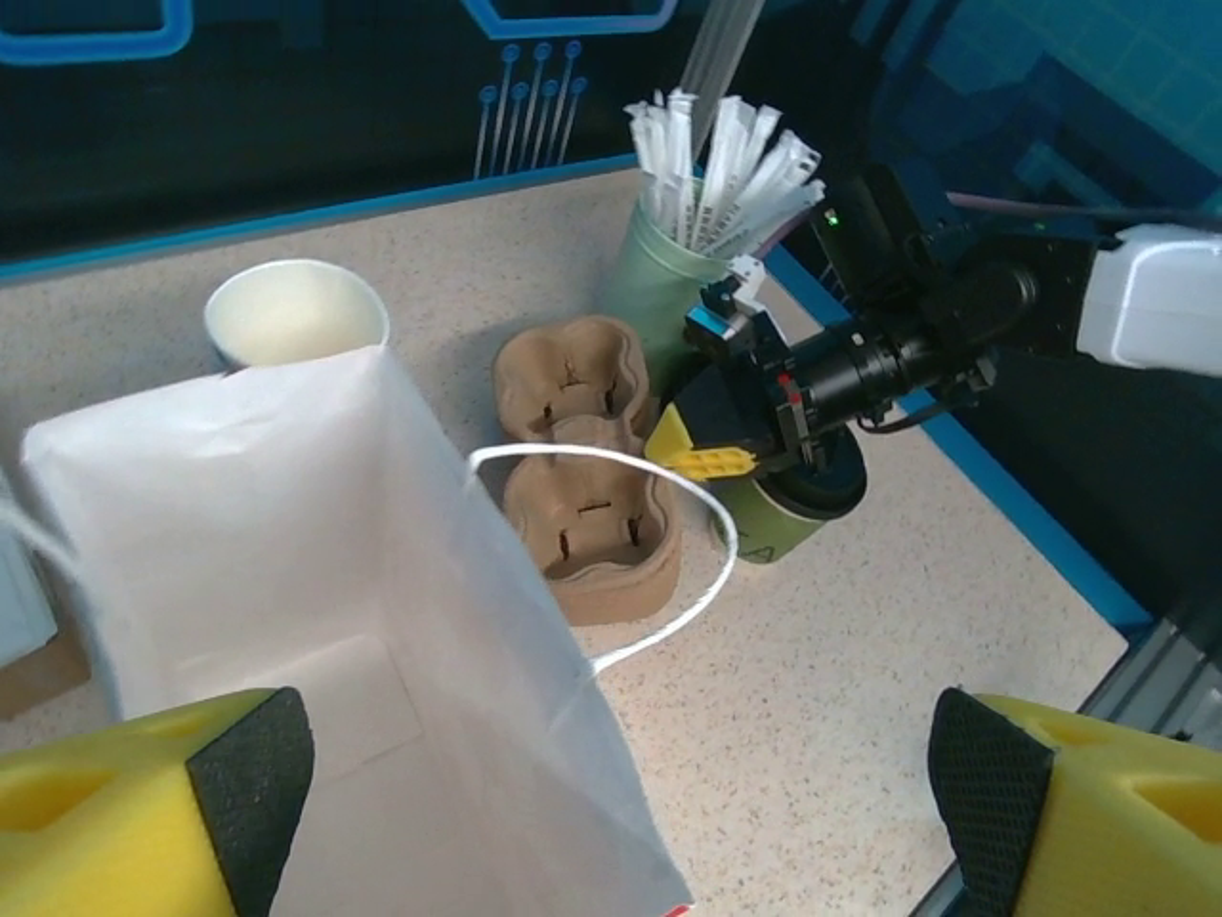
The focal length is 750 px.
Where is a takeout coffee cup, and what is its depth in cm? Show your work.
Location: (294, 310)
Opposite edges: (204, 323), (378, 297)
Size in pixels = √((378 − 204)² + (323 − 297)²) = 176 px
True size ≈ 8.7 cm
Depth = focal length × true size ÷ size in pixels = 750 × 8.7 ÷ 176 = 37.1 cm
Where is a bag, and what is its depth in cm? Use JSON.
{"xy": [277, 526], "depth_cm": 31.6}
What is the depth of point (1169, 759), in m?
0.070
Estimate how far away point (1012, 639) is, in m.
0.619
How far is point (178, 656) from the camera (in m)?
0.379
